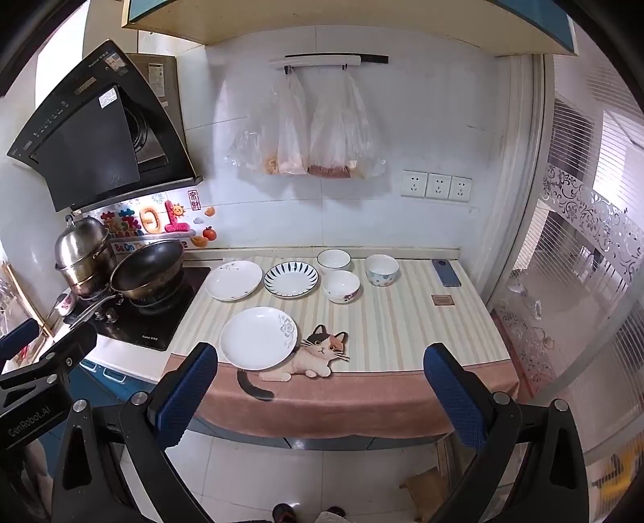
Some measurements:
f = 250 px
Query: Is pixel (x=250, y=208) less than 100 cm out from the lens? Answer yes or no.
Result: Yes
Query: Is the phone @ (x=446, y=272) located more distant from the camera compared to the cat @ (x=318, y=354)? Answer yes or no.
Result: Yes
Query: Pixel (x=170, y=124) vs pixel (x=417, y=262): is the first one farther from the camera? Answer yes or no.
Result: No
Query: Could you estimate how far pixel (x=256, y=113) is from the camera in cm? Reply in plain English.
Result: From where the picture was taken, pixel (x=256, y=113) is about 57.2 cm away.
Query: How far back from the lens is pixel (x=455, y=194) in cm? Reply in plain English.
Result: The estimated depth of pixel (x=455, y=194) from the camera is 74.2 cm.
